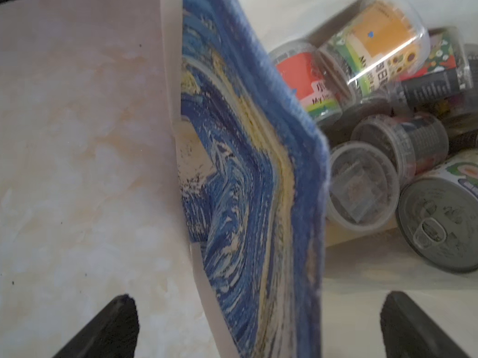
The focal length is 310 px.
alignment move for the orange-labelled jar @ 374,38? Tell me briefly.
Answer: Approximately 88 mm to the right and 48 mm up.
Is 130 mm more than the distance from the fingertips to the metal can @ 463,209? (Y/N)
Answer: N
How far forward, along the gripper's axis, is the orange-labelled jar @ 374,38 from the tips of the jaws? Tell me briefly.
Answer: 172 mm in the pointing direction.
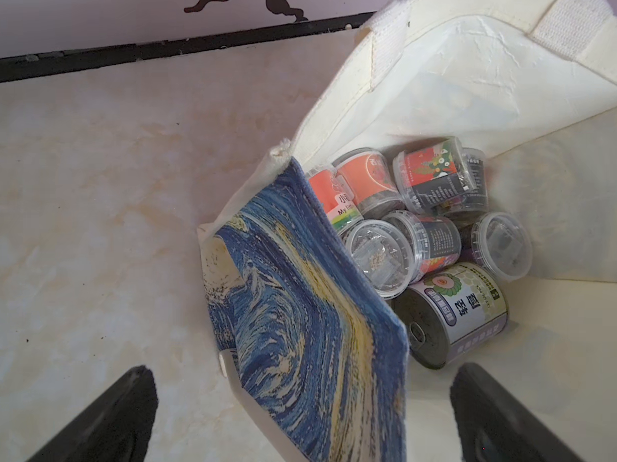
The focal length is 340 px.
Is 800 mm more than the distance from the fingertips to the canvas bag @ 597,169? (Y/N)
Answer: Y
